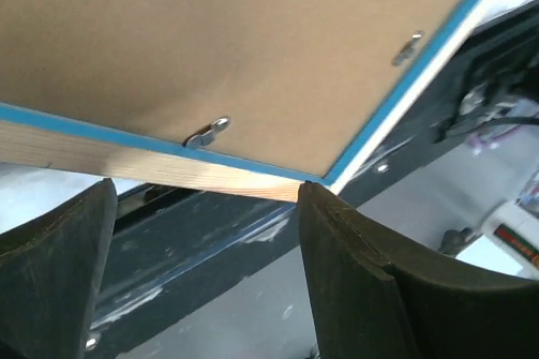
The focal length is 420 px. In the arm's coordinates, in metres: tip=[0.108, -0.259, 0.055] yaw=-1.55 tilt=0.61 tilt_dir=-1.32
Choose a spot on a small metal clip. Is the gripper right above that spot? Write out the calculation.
Small metal clip: at (204, 138)
Going straight down, the gripper lands at: (160, 134)
Offset right in the image ≈ 0.021 m
Offset up in the image ≈ -0.011 m
Image right, in the arm's axes = (cos(yaw), sin(yaw)) = (cos(-1.55), sin(-1.55)) = (0.021, -1.000)
Image up, in the arm's axes = (-sin(yaw), cos(yaw)) = (1.000, 0.021)
Move = offset right * image right + offset up * image up = 0.021 * (0.021, -1.000) + (-0.011) * (1.000, 0.021) = (-0.011, -0.021) m
Target = tip + move = (0.108, -0.259) + (-0.011, -0.021) = (0.097, -0.280) m
Distance to move = sqrt((-0.011)^2 + (-0.021)^2) = 0.024 m
Lined up (within 0.02 m)? 0.024 >= 0.02, so no
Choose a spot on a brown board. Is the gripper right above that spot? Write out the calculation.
Brown board: at (149, 5)
Going straight down, the gripper lands at: (160, 134)
Offset right in the image ≈ 0.002 m
Offset up in the image ≈ 0.056 m
Image right, in the arm's axes = (cos(yaw), sin(yaw)) = (cos(-1.55), sin(-1.55)) = (0.021, -1.000)
Image up, in the arm's axes = (-sin(yaw), cos(yaw)) = (1.000, 0.021)
Move = offset right * image right + offset up * image up = 0.002 * (0.021, -1.000) + 0.056 * (1.000, 0.021) = (0.056, -0.001) m
Target = tip + move = (0.108, -0.259) + (0.056, -0.001) = (0.164, -0.260) m
Distance to move = sqrt(0.056^2 + (-0.001)^2) = 0.056 m
Lined up (within 0.02 m)? 0.056 >= 0.02, so no
